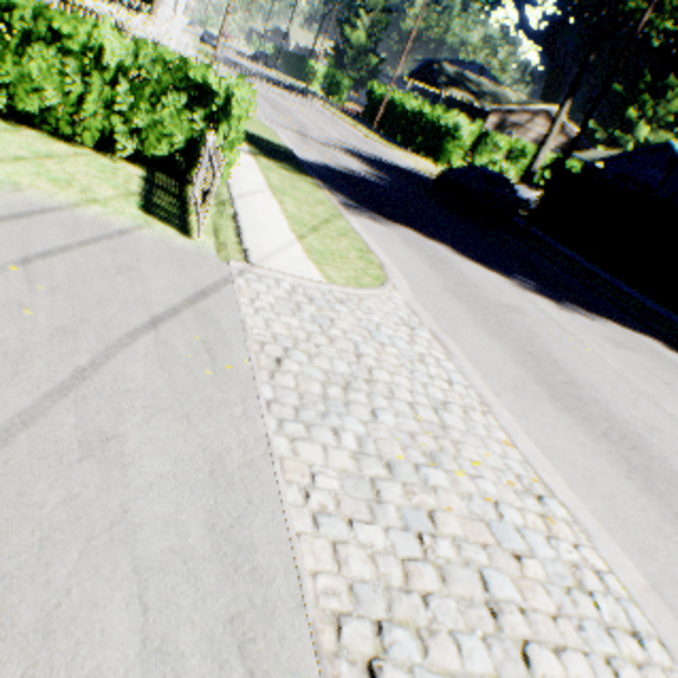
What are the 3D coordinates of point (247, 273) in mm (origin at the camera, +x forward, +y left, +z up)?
(10384, 1441, 977)

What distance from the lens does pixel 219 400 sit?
6470 mm

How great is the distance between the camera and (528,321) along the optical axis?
14.9 meters

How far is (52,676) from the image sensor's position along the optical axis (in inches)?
124

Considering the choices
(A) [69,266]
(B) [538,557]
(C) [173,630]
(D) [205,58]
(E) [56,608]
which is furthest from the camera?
(D) [205,58]

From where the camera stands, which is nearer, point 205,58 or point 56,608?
point 56,608

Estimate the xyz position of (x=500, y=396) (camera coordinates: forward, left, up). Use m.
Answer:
(9.80, -2.15, -0.83)

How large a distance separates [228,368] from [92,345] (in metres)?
1.47

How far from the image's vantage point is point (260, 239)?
39.8 ft

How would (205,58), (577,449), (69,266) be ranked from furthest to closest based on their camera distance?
1. (205,58)
2. (577,449)
3. (69,266)

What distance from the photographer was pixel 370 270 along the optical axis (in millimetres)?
13148

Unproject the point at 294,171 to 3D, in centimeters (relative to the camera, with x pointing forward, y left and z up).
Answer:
(2073, 146, 492)

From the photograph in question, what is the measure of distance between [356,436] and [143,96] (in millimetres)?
9634

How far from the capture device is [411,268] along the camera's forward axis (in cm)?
1525

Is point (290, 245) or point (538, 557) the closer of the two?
point (538, 557)

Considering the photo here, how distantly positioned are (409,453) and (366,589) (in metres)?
2.29

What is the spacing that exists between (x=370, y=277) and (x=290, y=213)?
3261mm

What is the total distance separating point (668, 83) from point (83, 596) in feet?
289

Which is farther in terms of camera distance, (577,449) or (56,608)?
(577,449)

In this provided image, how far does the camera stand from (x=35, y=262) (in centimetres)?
761

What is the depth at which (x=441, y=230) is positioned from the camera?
21.7 metres

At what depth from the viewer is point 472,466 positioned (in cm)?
728

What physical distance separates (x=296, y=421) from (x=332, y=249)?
7.27 m
